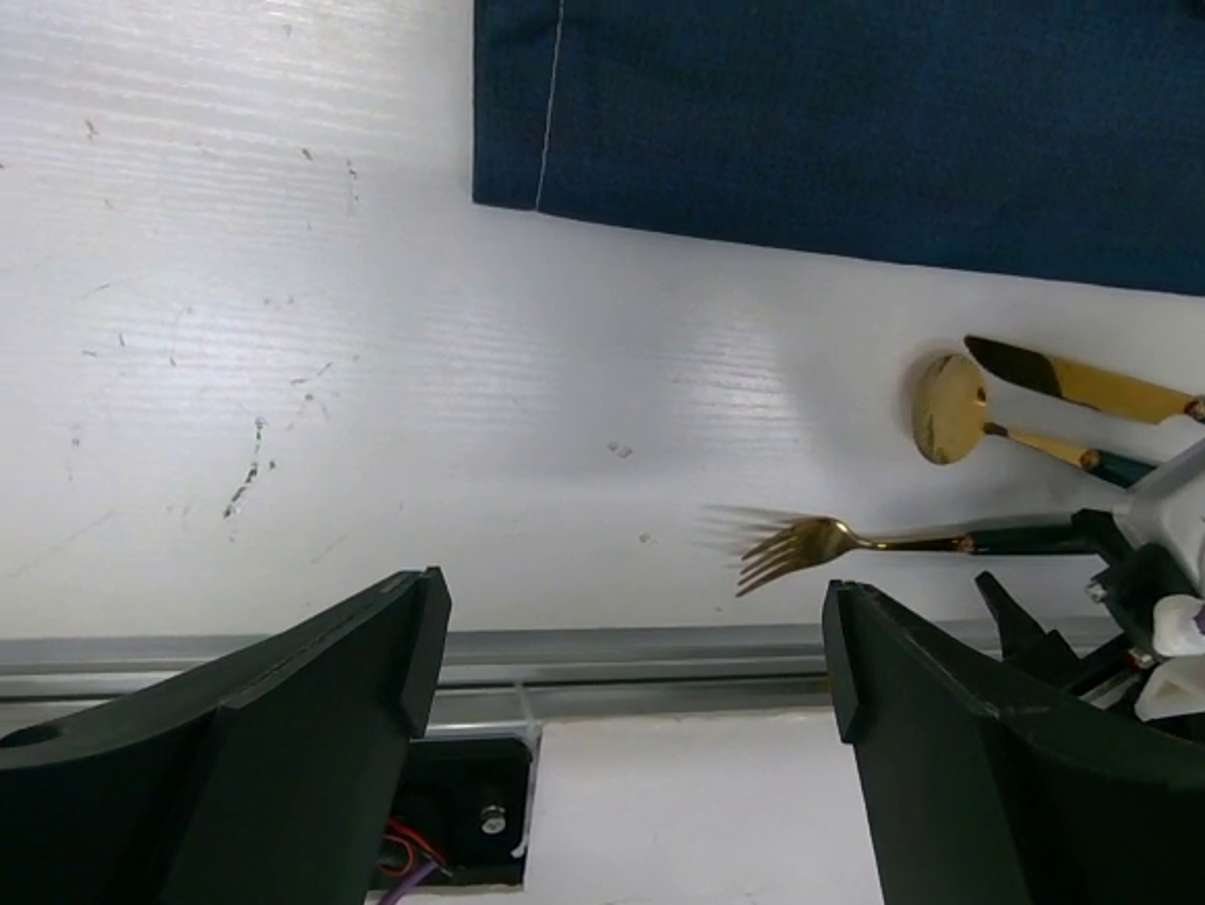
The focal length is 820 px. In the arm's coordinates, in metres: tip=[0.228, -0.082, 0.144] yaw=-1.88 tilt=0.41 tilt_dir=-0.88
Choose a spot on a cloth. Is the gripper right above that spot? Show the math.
Cloth: pixel (1121, 143)
Where the gripper would land: (551, 342)
Offset right in the picture ≈ 0.188 m
Offset up in the picture ≈ 0.057 m
Picture right, in the arm's axes = (cos(yaw), sin(yaw)) = (cos(-1.88), sin(-1.88)) = (-0.304, -0.953)
Picture up, in the arm's axes = (-sin(yaw), cos(yaw)) = (0.953, -0.304)
Move = offset right * picture right + offset up * picture up = 0.188 * (-0.304, -0.953) + 0.057 * (0.953, -0.304) = (-0.003, -0.196) m
Target = tip + move = (0.228, -0.082) + (-0.003, -0.196) = (0.225, -0.278) m
Length of the move = sqrt((-0.003)^2 + (-0.196)^2) = 0.196 m
Lined up (within 0.02 m)? 0.196 >= 0.02, so no
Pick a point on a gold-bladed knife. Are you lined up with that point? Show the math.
Gold-bladed knife: pixel (1121, 394)
Where the gripper would land: (551, 342)
Offset right in the picture ≈ 0.222 m
Offset up in the picture ≈ -0.036 m
Picture right, in the arm's axes = (cos(yaw), sin(yaw)) = (cos(-1.88), sin(-1.88)) = (-0.304, -0.953)
Picture up, in the arm's axes = (-sin(yaw), cos(yaw)) = (0.953, -0.304)
Move = offset right * picture right + offset up * picture up = 0.222 * (-0.304, -0.953) + (-0.036) * (0.953, -0.304) = (-0.102, -0.201) m
Target = tip + move = (0.228, -0.082) + (-0.102, -0.201) = (0.126, -0.283) m
Length of the move = sqrt((-0.102)^2 + (-0.201)^2) = 0.225 m
Lined up (within 0.02 m)? 0.225 >= 0.02, so no
